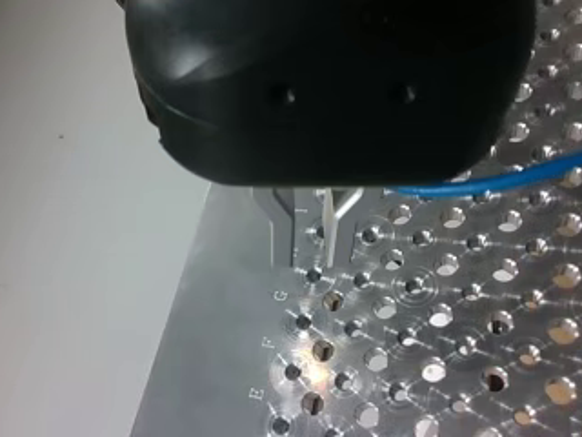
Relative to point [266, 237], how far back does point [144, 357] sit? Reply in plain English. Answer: Looks like 29.6 inches.
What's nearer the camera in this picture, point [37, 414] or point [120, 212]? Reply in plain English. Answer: Point [37, 414] is closer to the camera.
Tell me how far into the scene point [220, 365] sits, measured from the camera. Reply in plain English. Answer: The depth is 8.7 inches.
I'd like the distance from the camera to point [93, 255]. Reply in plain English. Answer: Point [93, 255] sits about 45.0 inches away.
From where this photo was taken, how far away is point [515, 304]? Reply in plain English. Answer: About 7.9 inches from the camera.
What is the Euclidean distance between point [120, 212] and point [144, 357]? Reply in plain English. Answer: ~13.3 inches
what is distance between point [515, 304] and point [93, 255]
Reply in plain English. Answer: Close to 41.9 inches.
